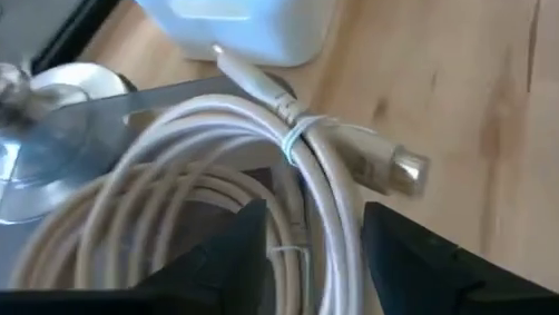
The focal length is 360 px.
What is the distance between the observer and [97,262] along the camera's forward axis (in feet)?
0.545

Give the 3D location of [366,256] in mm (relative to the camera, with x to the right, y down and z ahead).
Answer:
(25, 28, 103)

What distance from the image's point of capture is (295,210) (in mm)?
179

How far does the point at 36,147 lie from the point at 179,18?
0.124 metres

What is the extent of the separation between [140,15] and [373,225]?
32.8 cm

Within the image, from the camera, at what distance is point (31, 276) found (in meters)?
0.173

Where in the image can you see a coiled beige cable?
(291,190)

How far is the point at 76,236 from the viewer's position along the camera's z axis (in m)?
0.181

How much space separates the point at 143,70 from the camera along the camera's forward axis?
12.02 inches

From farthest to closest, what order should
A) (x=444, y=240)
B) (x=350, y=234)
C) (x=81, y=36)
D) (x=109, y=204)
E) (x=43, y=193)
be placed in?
(x=81, y=36) → (x=43, y=193) → (x=109, y=204) → (x=350, y=234) → (x=444, y=240)

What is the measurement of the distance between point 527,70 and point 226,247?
23.7 cm

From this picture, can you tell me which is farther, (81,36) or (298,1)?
(81,36)

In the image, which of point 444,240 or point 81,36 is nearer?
point 444,240

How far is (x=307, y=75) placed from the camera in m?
0.263

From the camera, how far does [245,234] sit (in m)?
0.082

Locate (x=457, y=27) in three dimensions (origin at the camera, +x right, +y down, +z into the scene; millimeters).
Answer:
(126, -92, 252)

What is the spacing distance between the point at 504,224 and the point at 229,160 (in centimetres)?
14.9

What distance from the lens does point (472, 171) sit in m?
0.204
